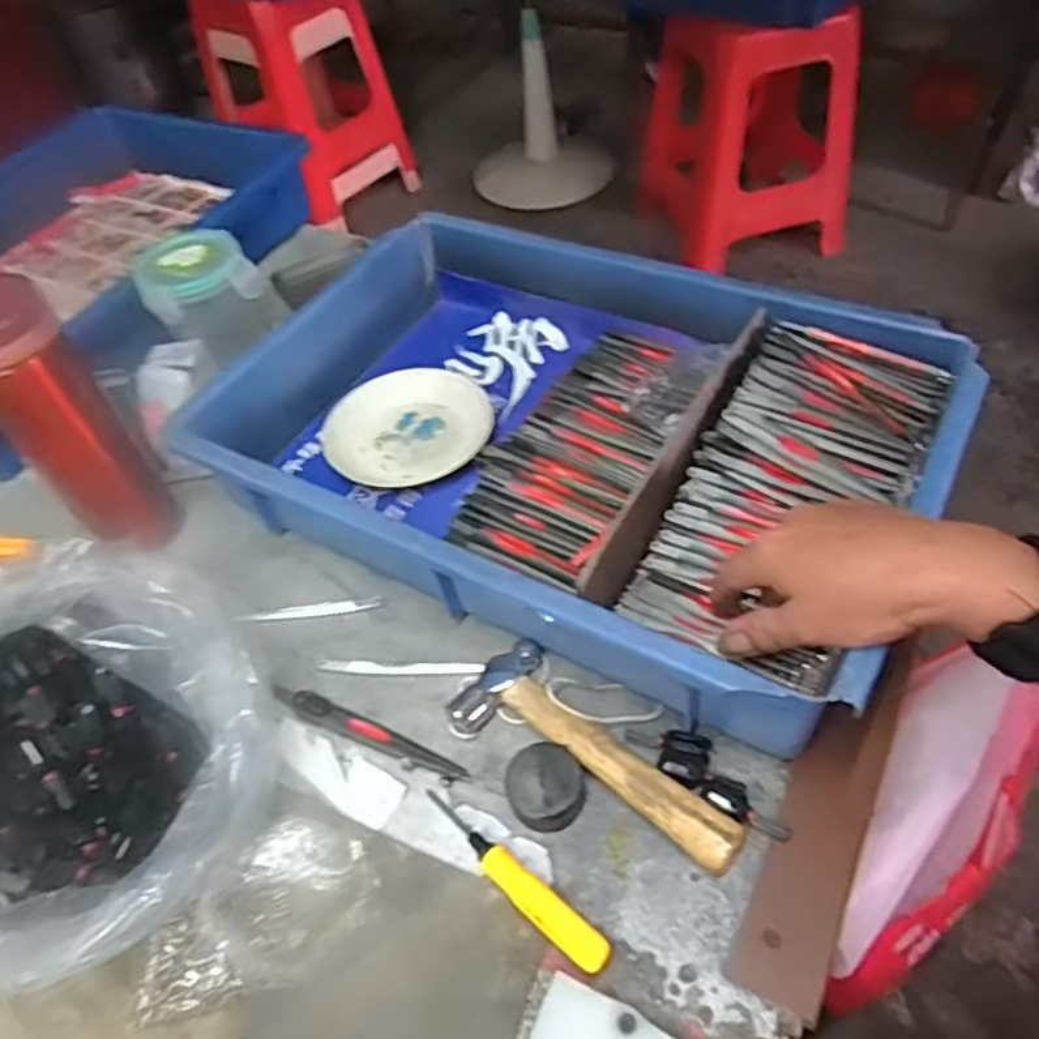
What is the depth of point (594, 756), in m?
0.398
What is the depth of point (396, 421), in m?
0.572
